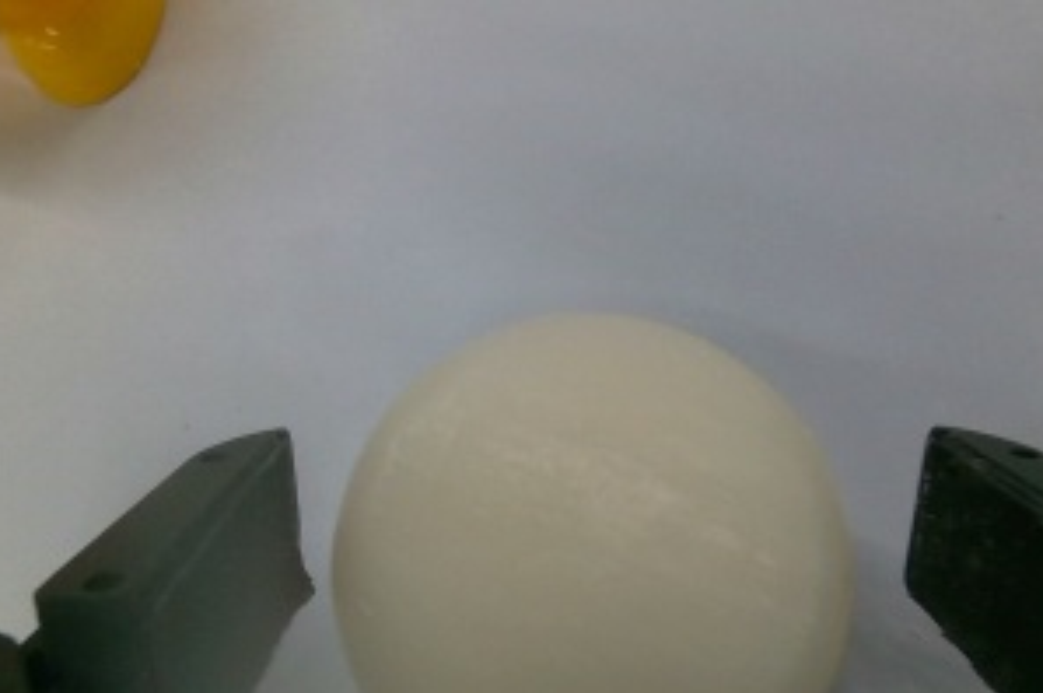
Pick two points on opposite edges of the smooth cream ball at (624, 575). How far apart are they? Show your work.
Physical span ≈ 6.4 cm
Edge pixels: (334, 575), (848, 575)
Span in pixels = 848 − 334 = 514 px
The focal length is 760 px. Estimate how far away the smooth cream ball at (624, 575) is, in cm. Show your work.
Depth = focal length × physical span ÷ span in pixels = 760 × 6.4 ÷ 514 = 9.5 cm
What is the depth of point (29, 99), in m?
0.174
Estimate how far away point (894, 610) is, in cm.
11.8
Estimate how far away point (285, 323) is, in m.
0.147
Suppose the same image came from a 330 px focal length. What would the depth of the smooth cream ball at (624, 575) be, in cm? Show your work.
Depth = focal length × physical span ÷ span in pixels = 330 × 6.4 ÷ 514 = 4.1 cm
